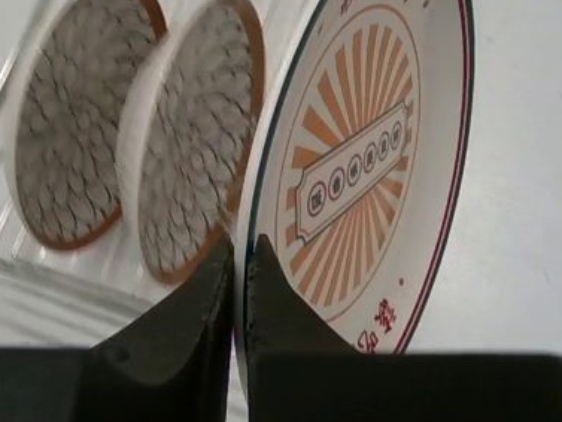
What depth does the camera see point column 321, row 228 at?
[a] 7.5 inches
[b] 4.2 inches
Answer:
[a] 7.5 inches
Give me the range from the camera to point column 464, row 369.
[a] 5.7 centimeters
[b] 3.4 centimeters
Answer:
[b] 3.4 centimeters
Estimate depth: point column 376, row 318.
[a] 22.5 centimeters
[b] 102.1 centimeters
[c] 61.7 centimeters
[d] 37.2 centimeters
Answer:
[a] 22.5 centimeters
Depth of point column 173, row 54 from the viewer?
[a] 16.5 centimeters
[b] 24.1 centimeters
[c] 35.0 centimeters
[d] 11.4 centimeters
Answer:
[c] 35.0 centimeters
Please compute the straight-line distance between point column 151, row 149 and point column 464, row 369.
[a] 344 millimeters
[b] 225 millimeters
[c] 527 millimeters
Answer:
[a] 344 millimeters
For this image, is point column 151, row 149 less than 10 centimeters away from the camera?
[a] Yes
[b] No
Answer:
[b] No
